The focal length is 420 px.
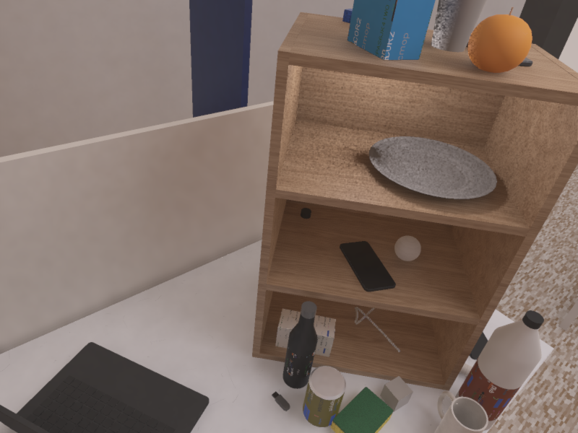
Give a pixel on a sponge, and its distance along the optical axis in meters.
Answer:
(363,414), 0.867 meters

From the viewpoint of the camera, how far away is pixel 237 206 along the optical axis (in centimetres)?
120.3

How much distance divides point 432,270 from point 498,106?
37.5cm

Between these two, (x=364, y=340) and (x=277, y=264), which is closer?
(x=277, y=264)

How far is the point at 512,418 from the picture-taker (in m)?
1.91

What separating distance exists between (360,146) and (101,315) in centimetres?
73.9

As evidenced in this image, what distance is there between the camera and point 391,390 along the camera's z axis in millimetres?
905

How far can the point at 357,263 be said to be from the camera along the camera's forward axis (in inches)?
36.00

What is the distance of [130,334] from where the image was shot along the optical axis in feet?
3.29

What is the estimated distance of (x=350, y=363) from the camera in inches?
38.67

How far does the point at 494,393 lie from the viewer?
0.82m

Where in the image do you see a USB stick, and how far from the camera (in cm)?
(281, 401), 89.5 cm

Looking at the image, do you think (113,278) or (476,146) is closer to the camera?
(476,146)

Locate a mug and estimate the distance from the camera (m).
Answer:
(464, 414), 0.855 m

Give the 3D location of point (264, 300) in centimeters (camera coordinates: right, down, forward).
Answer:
(-5.0, 17.4, 87.5)

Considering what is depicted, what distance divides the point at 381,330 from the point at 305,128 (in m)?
0.54

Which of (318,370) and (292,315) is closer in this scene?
(318,370)

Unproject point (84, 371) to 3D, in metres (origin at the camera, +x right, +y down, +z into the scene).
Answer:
(-0.437, 0.330, 0.903)

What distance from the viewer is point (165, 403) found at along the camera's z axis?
2.836 feet

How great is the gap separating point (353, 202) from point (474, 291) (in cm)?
36.7

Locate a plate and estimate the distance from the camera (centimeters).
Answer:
[433, 167], 83.4 centimeters
